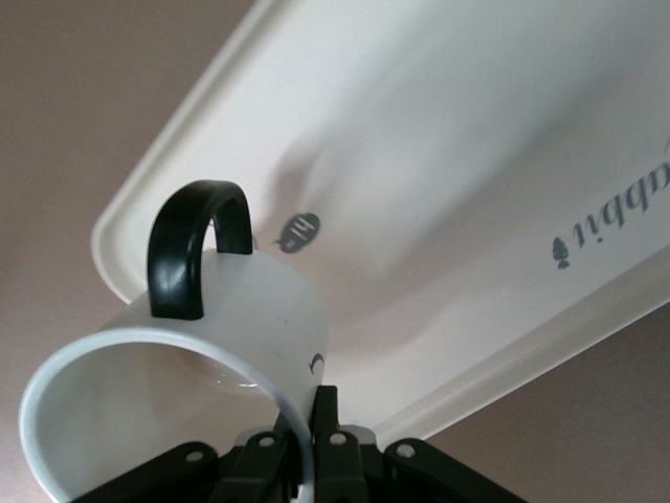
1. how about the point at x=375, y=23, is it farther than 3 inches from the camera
Yes.
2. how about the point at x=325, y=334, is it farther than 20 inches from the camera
No.
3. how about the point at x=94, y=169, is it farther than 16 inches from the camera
No.
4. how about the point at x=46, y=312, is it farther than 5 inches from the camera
Yes.
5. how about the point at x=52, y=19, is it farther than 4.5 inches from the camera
Yes.
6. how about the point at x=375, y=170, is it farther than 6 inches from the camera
Yes.
